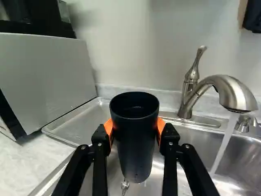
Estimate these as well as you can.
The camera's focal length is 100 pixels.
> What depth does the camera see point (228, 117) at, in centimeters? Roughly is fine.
approx. 40 cm
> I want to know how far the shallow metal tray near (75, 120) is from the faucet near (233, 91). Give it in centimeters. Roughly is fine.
approx. 53 cm
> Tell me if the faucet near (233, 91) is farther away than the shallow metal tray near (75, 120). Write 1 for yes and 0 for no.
0
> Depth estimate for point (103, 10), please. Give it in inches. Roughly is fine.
approx. 19 in
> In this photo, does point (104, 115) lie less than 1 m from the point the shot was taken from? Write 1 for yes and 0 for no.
1
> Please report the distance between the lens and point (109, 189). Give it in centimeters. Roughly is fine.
approx. 35 cm
